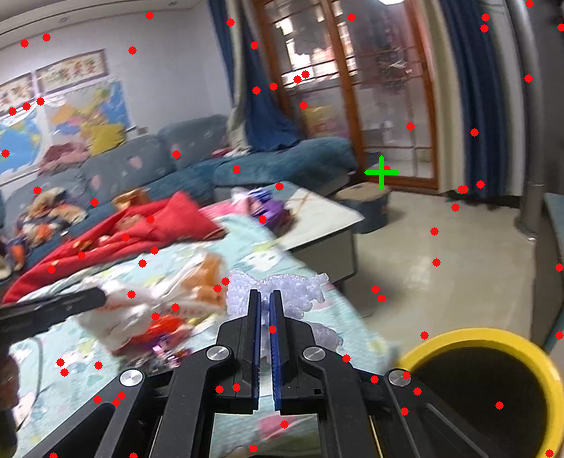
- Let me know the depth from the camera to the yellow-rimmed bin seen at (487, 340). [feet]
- 0.9 ft
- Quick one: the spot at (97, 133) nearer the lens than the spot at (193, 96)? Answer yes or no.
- Yes
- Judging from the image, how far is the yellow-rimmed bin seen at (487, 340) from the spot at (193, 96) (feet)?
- 11.9 ft
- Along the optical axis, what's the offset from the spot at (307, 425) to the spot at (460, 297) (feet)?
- 2.5 ft
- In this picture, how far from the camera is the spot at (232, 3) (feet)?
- 6.8 ft
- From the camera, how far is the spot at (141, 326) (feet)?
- 0.7 ft
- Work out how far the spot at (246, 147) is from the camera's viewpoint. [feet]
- 8.4 ft
